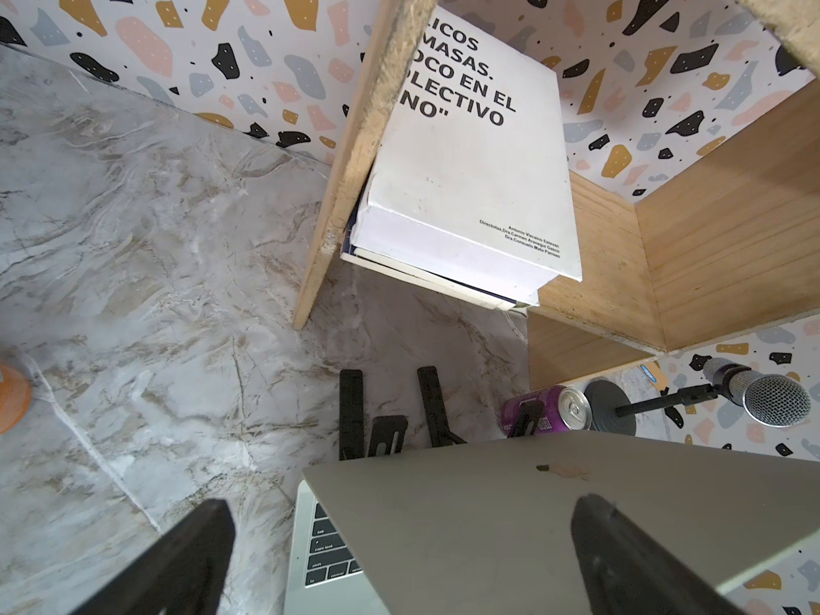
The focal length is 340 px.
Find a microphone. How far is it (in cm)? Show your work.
Position in the image: (772, 398)
Edge pixels: (749, 414), (761, 373)
Size in pixels = √((761 - 749)² + (414 - 373)²) = 43 px
True size ≈ 4.3 cm
Distance = focal length · true size / size in pixels = 340 · 4.3 / 43 = 34.0 cm
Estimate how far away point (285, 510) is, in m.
0.373
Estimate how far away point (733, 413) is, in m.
0.628
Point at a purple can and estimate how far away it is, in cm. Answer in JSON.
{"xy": [567, 415], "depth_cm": 41.9}
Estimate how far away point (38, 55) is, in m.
0.441
